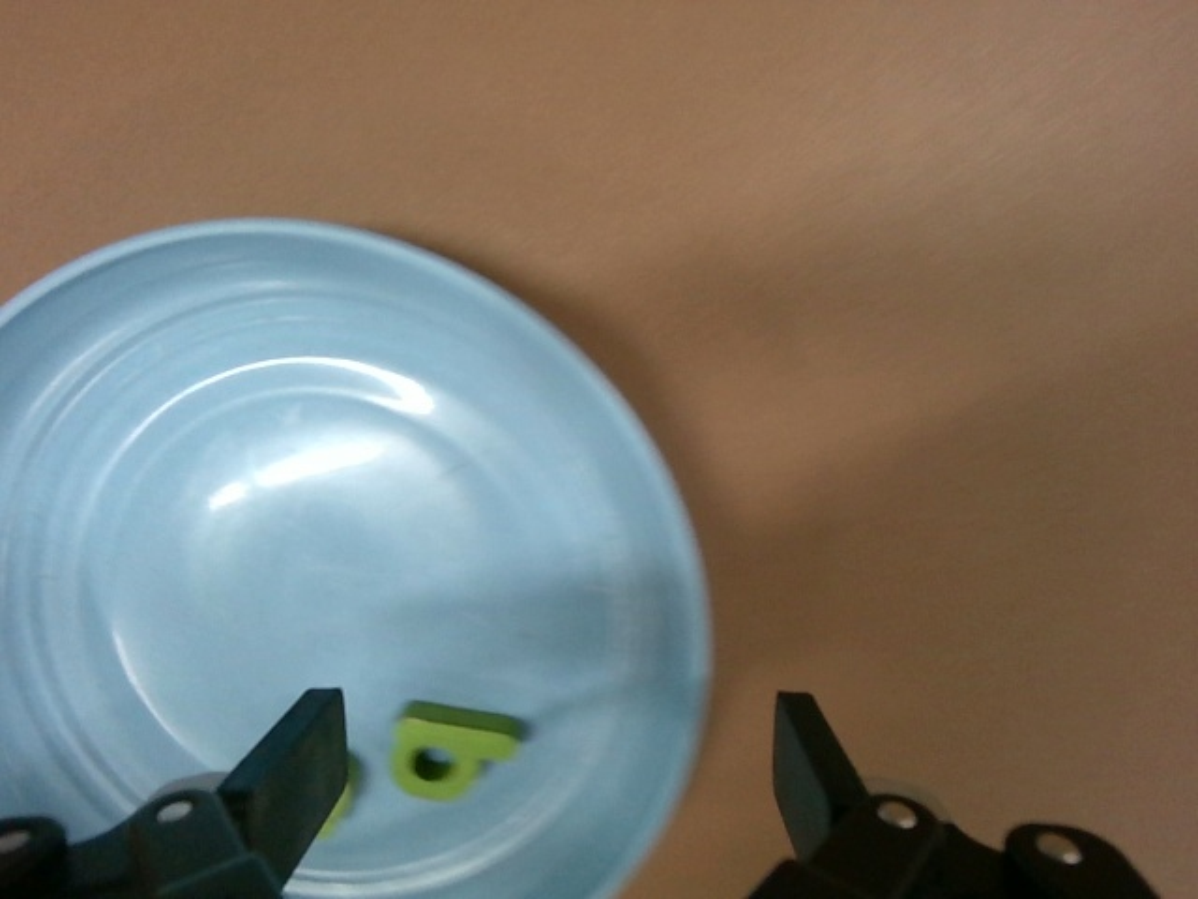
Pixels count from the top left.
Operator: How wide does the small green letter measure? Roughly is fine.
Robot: 3 cm
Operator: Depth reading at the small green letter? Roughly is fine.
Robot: 19 cm
